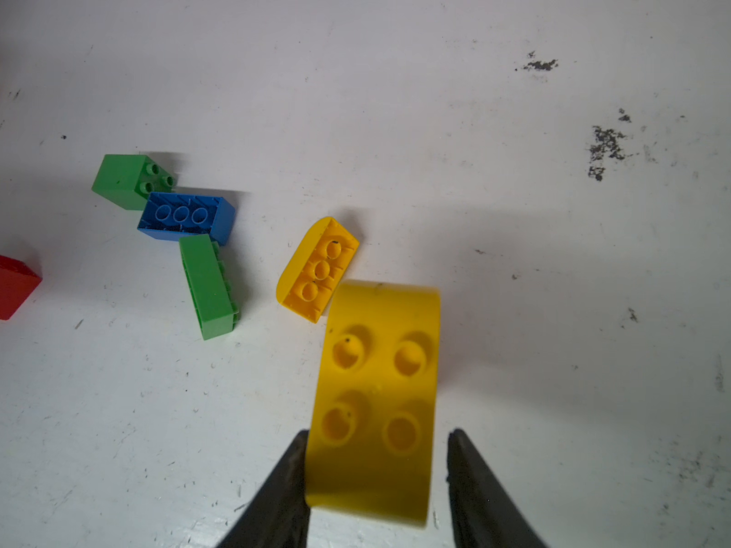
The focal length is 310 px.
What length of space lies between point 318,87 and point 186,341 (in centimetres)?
23.6

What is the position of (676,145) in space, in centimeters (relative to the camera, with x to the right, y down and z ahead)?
(24.0, -9.2, 22.3)

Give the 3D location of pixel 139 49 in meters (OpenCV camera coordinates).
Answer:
(-0.246, -0.229, 0.346)

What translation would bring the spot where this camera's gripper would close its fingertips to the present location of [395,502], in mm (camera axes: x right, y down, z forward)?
(2, 3, -19)

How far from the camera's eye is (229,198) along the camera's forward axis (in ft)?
0.886

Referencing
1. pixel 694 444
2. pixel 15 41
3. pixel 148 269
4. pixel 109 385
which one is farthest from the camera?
pixel 15 41

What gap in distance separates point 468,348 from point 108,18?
51.8 cm

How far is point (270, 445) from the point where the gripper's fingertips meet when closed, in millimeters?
143

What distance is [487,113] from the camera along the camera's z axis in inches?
10.12

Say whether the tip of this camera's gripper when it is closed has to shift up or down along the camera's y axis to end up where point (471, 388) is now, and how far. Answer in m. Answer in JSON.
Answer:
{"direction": "down", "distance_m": 0.021}

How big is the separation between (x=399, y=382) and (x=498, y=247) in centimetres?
17.2

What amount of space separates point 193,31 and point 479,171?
0.340m

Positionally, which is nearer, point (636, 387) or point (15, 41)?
point (636, 387)

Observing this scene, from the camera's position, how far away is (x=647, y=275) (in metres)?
0.201

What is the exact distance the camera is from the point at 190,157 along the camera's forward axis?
0.952 ft

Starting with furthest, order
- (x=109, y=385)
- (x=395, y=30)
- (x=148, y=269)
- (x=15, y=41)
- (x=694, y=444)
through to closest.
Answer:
(x=15, y=41)
(x=395, y=30)
(x=148, y=269)
(x=109, y=385)
(x=694, y=444)

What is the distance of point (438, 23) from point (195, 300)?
1.035 ft

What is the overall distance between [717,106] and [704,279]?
0.140 m

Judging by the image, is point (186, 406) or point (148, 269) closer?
point (186, 406)

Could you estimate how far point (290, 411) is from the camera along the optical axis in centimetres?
21.2

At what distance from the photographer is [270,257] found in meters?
0.247

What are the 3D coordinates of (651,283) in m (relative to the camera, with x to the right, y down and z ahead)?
(0.195, 0.006, 0.199)

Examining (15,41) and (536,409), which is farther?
(15,41)

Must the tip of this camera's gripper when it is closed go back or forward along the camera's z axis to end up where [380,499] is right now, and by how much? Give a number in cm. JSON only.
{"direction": "back", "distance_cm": 1.8}

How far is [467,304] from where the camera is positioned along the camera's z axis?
21.5 centimetres

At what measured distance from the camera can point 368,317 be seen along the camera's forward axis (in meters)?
0.091

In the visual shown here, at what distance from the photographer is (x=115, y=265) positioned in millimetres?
268
